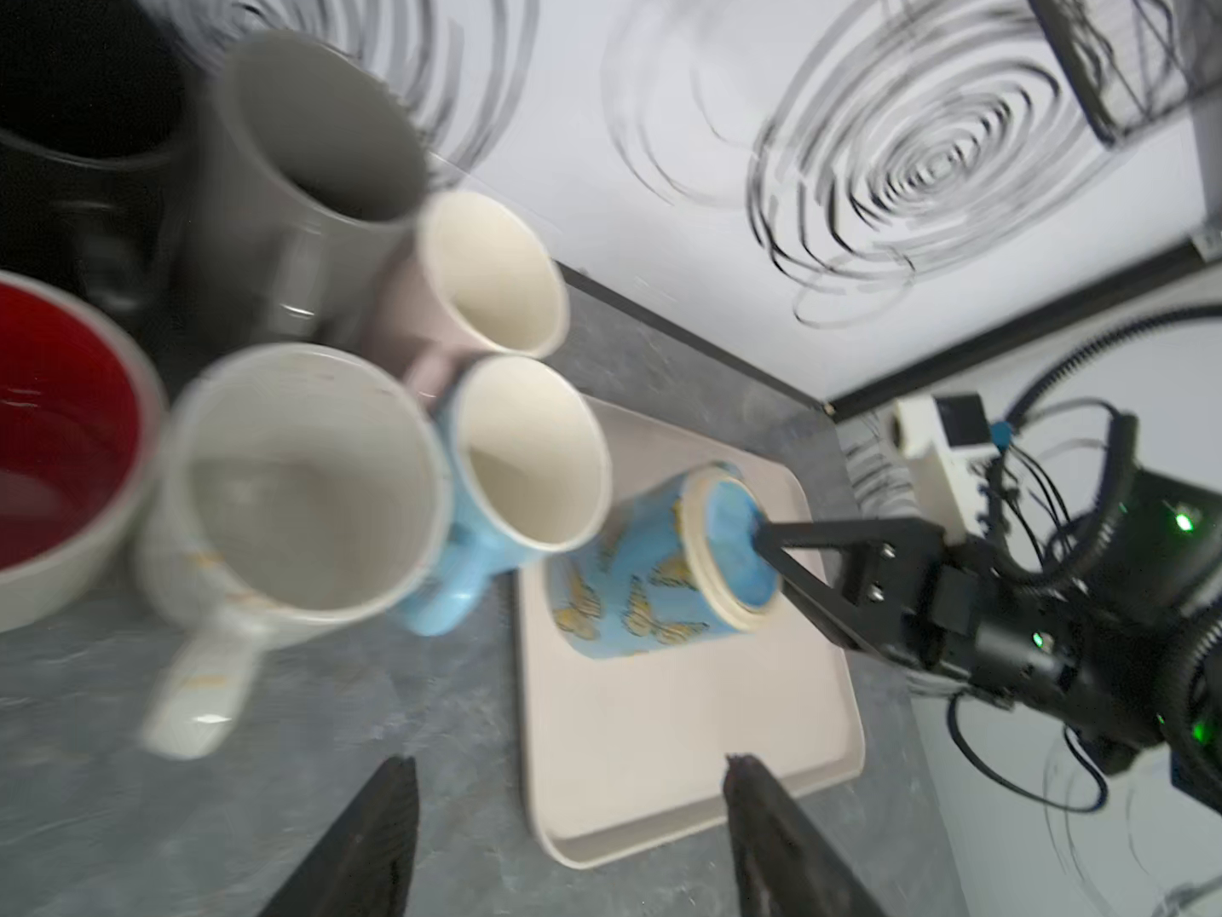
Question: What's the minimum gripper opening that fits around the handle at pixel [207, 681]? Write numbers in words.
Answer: Two centimetres

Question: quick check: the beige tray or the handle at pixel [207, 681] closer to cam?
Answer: The handle

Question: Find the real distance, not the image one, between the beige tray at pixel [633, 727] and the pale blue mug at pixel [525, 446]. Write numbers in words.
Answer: Nineteen centimetres

